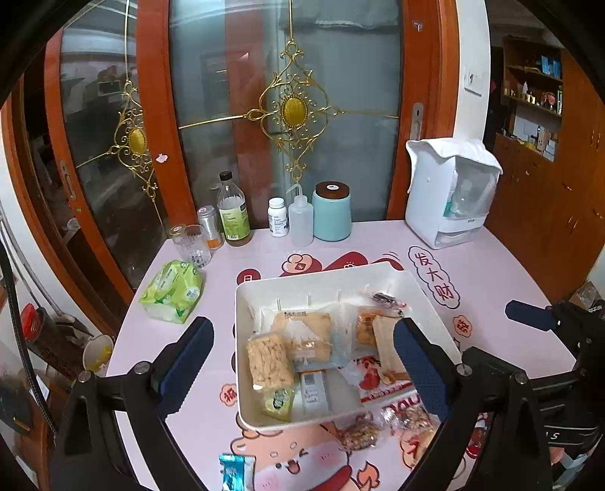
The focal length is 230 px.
hey which is further back, the white plastic bin near x=248, y=302 or the teal canister near x=332, y=212
teal canister
Looking at this photo, what's the depth of the green tissue pack near x=174, y=291? I need it in meters. Number only.
0.431
Where along the depth axis is the white appliance near x=450, y=193, counting from the camera? I need it in meters. Number only.
0.494
Range to the pill jar near x=278, y=217? I need it in meters. Number only.
0.589
Please tell me the depth of the squeeze bottle near x=301, y=219 as seen from the camera. I need it in meters. Number only.
0.556
Okay, how far behind the rice-crisp bar near x=269, y=359 does pixel x=290, y=82 sit? I need it in meters. Number only.
0.135
How far does the camera sit from pixel x=340, y=147? I need it in meters. Number only.
0.574
please estimate depth for the small can near x=210, y=227
I need it in meters. Number only.
0.557
